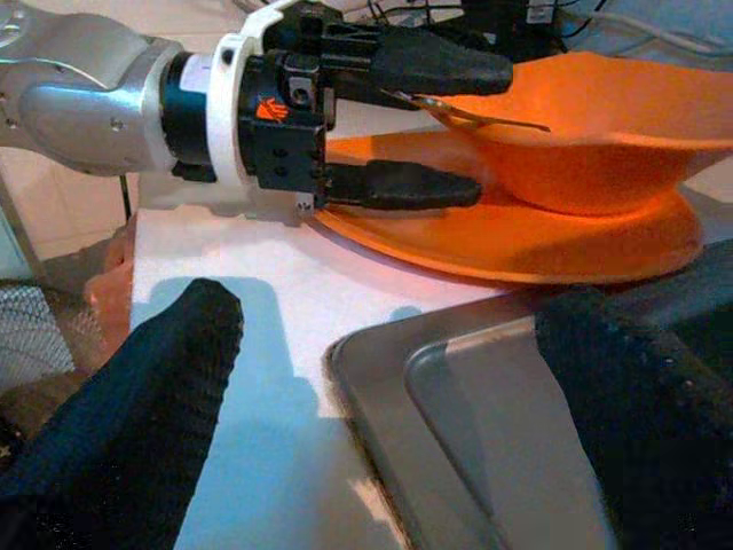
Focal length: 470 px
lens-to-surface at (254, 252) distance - 24 centimetres.
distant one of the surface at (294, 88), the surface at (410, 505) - The surface at (294, 88).
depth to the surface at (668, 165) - 19 centimetres.
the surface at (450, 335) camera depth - 18 centimetres.
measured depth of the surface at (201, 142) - 19 centimetres.
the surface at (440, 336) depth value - 18 centimetres.
